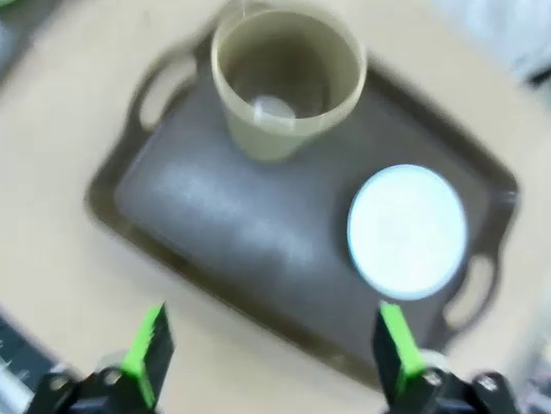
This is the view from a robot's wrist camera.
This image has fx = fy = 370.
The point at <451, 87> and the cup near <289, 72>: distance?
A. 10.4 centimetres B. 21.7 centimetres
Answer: B. 21.7 centimetres
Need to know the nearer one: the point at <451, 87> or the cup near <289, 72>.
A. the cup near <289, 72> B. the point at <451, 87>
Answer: A. the cup near <289, 72>
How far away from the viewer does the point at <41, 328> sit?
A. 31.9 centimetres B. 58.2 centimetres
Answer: A. 31.9 centimetres
